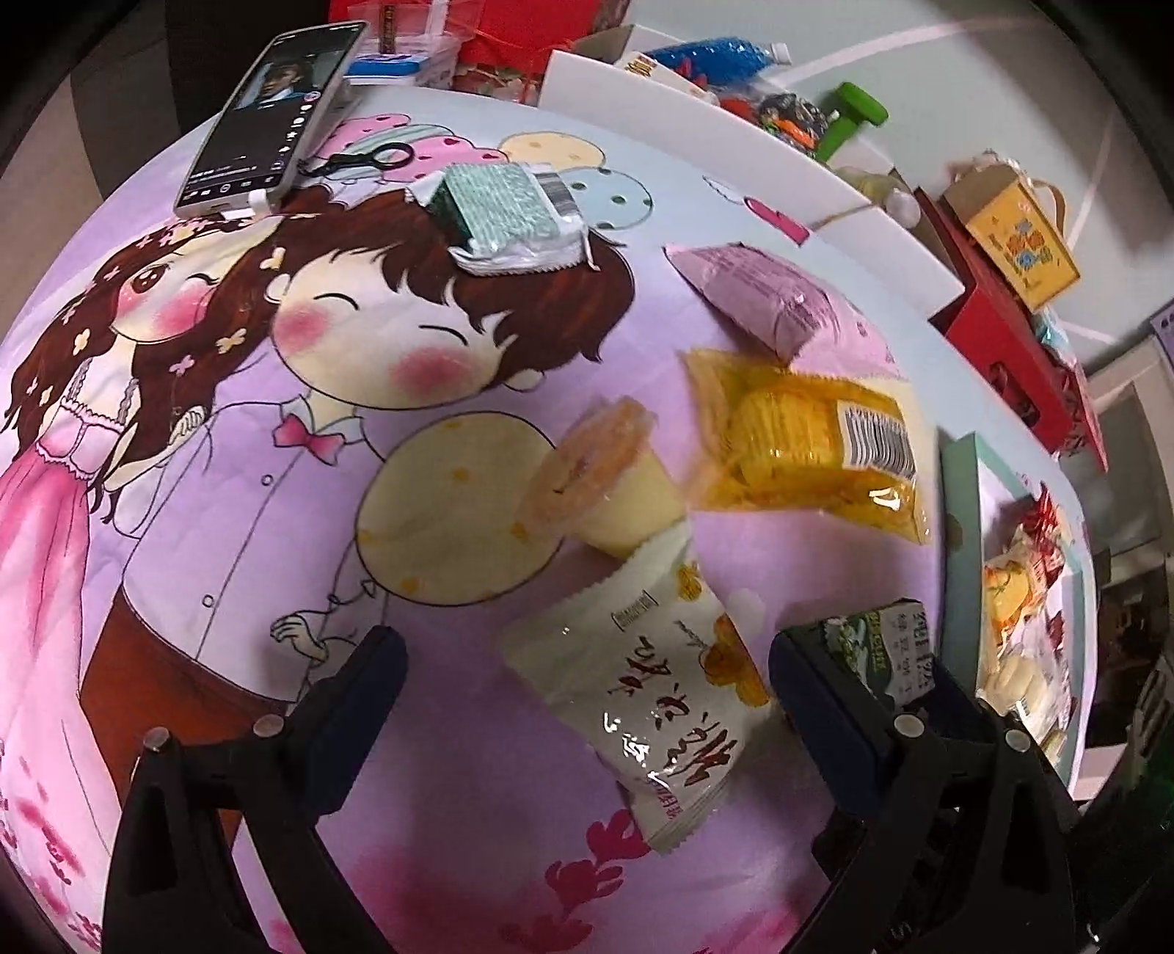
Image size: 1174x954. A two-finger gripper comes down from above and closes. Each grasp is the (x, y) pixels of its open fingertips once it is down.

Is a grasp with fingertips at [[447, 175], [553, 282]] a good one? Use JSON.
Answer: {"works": true}

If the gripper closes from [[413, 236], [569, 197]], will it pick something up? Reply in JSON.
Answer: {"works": true}

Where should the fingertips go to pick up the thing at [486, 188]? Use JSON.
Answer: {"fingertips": [[401, 211], [594, 233]]}

